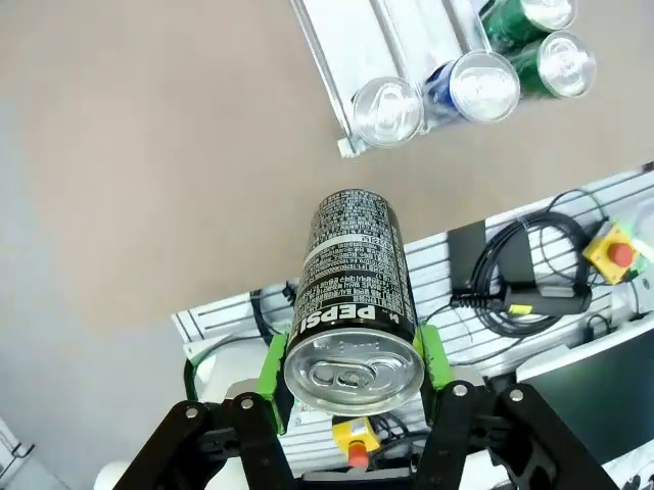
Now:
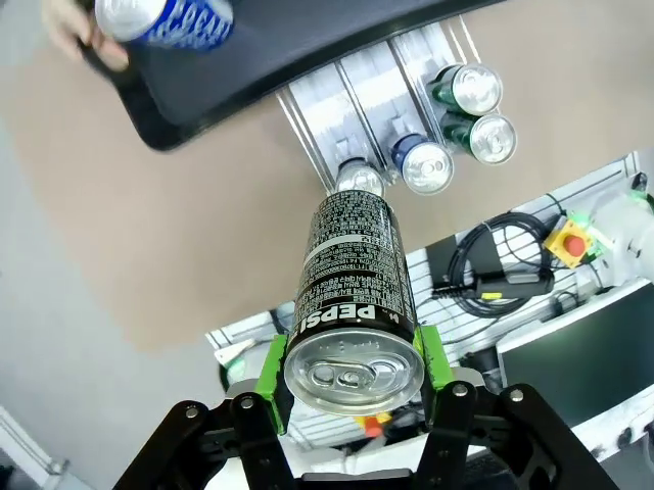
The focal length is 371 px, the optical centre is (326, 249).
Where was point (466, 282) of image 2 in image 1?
[492, 291]
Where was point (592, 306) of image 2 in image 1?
[623, 334]
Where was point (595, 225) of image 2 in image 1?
[639, 236]
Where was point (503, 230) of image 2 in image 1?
[539, 231]
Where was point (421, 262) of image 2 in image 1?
[441, 261]
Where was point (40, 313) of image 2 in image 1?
[20, 288]
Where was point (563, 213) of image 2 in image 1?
[606, 219]
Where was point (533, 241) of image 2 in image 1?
[571, 249]
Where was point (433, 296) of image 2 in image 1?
[452, 304]
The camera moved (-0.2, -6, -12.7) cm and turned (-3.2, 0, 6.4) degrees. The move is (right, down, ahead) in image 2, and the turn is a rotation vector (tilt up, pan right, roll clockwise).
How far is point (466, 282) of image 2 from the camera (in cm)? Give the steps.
In image 1: (492, 291)
Lens distortion: too large to triangulate
Depth by eye ≈ 69.5 cm
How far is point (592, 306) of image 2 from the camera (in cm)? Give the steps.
In image 1: (623, 334)
Lens distortion: too large to triangulate
Depth by eye ≈ 66.2 cm
